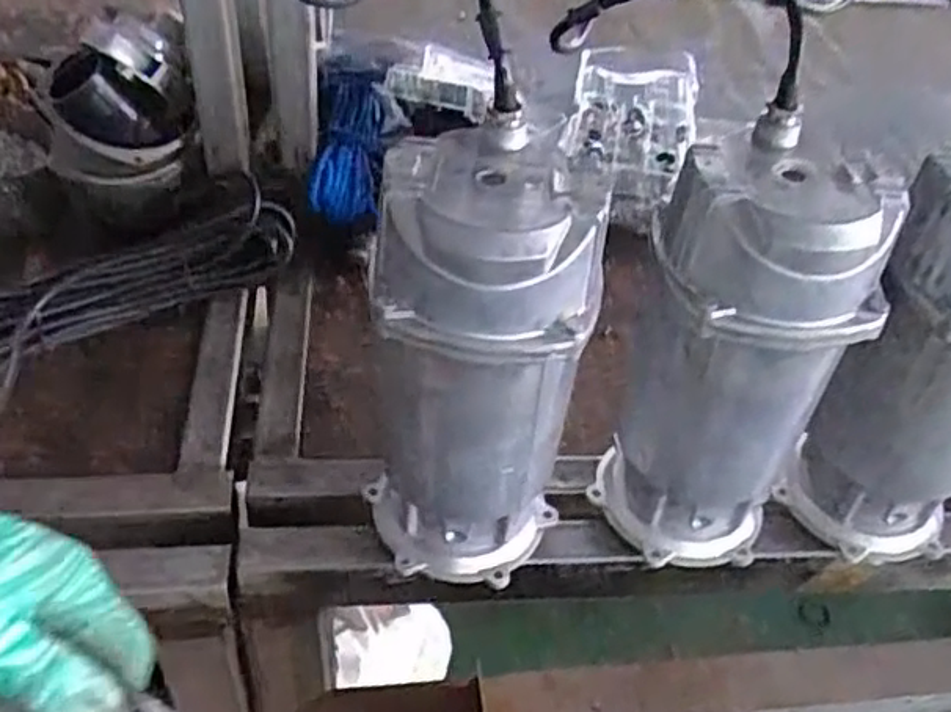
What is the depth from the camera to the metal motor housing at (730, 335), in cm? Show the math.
Opposite edges: (799, 110), (689, 567)
Real size across the line of sight ≈ 31.1 cm
Size in the image = sqrt((799 - 689)^2 + (567 - 110)^2) = 470 px
Focal length ≈ 910 px
Depth = focal length * real size / size in the image = 910 * 31.1 / 470 = 60.2 cm
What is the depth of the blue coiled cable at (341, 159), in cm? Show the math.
Opposite edges: (356, 72), (339, 225)
Real size across the line of sight ≈ 15.4 cm
Size in the image = sqrt((356 - 339)^2 + (225 - 72)^2) = 154 px
Depth = focal length * real size / size in the image = 910 * 15.4 / 154 = 91.0 cm
